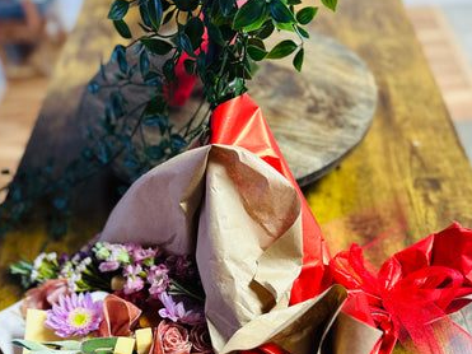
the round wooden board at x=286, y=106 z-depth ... 31.8in.
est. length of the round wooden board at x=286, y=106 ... 13.1in.
